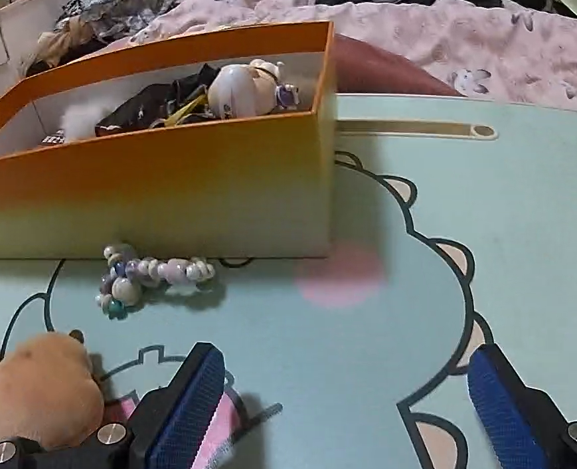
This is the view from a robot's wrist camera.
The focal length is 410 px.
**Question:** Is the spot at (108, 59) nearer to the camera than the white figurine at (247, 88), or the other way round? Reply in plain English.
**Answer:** The white figurine at (247, 88).

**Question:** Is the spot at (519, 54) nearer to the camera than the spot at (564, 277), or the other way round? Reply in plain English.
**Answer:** The spot at (564, 277).

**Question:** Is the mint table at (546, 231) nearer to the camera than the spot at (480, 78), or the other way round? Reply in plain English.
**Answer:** The mint table at (546, 231).

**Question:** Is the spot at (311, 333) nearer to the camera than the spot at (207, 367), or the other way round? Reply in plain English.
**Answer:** The spot at (207, 367).

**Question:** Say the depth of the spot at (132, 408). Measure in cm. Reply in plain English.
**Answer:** The spot at (132, 408) sits about 12.9 centimetres away.

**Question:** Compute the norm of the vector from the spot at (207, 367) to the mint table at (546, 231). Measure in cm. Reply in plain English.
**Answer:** Around 15.4 centimetres, point to point.

